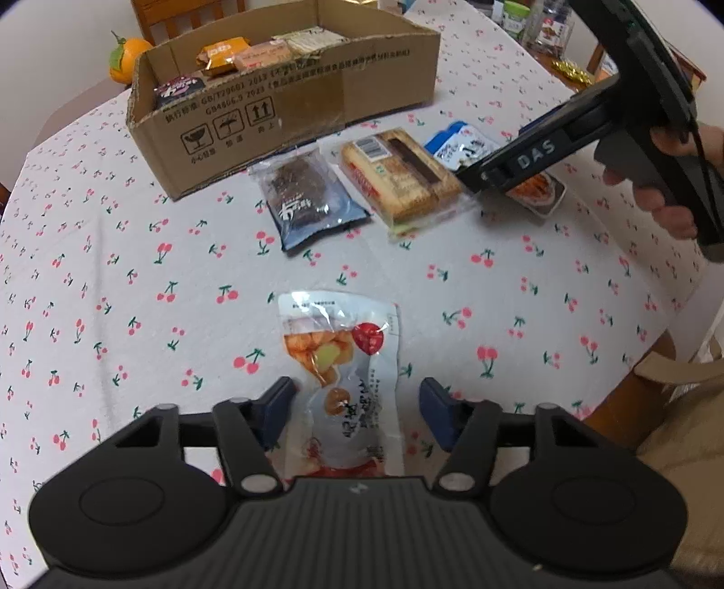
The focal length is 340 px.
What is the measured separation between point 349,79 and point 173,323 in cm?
20.8

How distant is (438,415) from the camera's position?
0.375ft

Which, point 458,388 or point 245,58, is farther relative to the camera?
point 245,58

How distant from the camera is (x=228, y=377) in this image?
16.3 cm

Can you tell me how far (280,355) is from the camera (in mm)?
169

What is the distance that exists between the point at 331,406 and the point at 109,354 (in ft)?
0.475

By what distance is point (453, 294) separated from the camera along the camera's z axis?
0.185 m

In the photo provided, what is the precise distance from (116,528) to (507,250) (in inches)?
8.84

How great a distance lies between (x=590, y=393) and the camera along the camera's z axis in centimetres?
15.6

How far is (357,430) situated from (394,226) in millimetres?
120

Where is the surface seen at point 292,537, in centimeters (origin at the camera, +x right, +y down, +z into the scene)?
(-1.1, 3.8, 4.5)

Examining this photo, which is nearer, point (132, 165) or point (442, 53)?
point (132, 165)

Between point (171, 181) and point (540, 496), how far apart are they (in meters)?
0.259

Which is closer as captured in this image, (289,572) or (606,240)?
(289,572)

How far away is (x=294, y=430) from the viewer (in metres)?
0.143

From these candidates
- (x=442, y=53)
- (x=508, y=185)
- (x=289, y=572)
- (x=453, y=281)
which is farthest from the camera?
(x=442, y=53)

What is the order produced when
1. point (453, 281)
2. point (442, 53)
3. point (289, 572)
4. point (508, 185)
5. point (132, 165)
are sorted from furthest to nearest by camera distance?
point (442, 53)
point (132, 165)
point (453, 281)
point (508, 185)
point (289, 572)

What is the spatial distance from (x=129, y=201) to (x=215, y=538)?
0.900 feet

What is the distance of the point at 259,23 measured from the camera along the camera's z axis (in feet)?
0.988

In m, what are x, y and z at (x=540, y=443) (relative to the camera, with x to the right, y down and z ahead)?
(0.045, 0.034, 0.069)

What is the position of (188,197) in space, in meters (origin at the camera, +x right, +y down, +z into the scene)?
(-0.127, -0.080, 0.221)

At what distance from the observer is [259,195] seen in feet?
0.720

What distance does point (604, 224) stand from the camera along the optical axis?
8.39 inches
